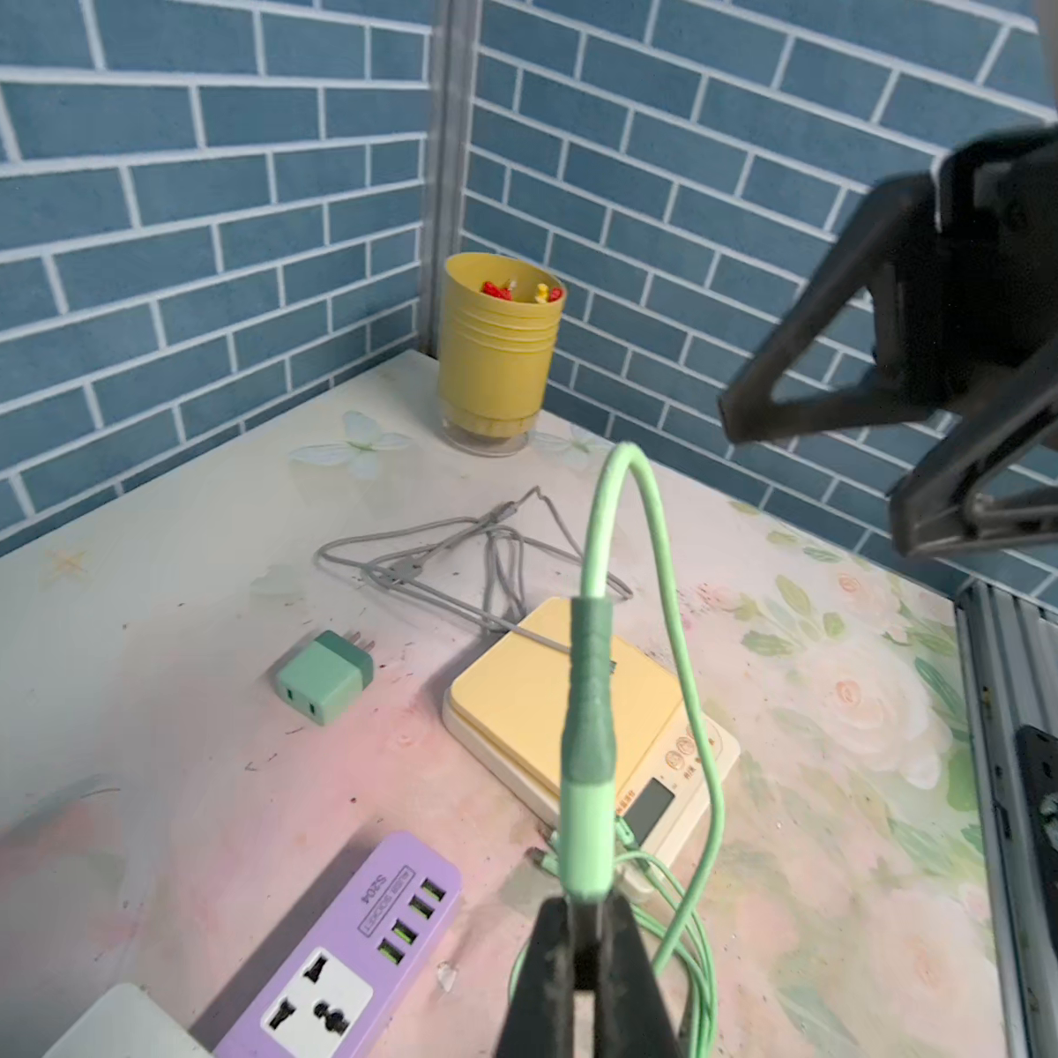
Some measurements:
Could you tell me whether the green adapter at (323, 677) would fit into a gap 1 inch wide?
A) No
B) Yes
A

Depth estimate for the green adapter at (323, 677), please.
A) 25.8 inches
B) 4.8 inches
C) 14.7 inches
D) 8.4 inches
C

